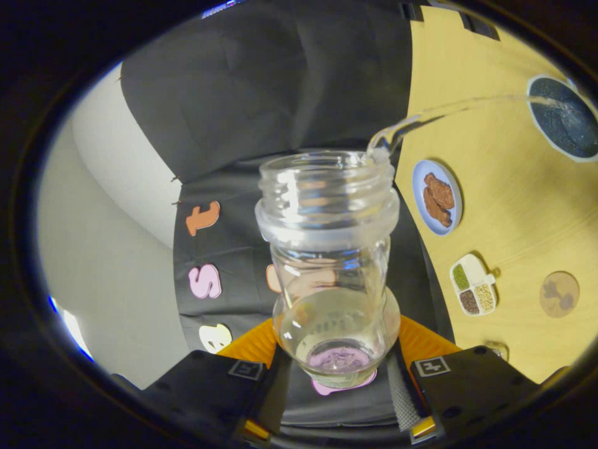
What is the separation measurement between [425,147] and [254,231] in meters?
0.789

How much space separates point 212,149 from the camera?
112.9cm

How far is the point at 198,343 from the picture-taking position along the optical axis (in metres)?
0.807

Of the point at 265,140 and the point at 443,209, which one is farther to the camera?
the point at 265,140

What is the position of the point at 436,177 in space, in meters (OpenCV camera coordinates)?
(0.311, -0.132, 0.385)

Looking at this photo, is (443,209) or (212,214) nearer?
(443,209)

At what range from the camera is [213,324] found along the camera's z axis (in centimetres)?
81.2

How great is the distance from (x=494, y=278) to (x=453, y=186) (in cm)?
22.4

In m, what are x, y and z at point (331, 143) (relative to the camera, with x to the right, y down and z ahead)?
(0.153, -0.494, 0.993)

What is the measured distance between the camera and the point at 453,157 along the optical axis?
0.303 meters

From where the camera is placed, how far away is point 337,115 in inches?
32.45

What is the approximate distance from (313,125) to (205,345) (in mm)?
1369

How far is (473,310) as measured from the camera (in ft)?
0.940

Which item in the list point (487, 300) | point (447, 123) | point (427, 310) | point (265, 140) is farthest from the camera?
point (265, 140)

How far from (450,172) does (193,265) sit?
3.957ft

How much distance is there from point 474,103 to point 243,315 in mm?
1039

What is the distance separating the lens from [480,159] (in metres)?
0.226

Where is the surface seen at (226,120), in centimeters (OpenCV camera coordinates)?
(-42.7, -63.9, 92.6)

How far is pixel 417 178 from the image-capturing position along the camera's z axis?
466 mm

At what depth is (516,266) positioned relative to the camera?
0.571 feet

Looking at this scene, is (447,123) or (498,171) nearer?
(498,171)

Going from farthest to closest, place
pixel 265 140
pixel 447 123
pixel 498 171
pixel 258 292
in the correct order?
pixel 265 140 → pixel 258 292 → pixel 447 123 → pixel 498 171

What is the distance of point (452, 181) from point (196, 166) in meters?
1.455
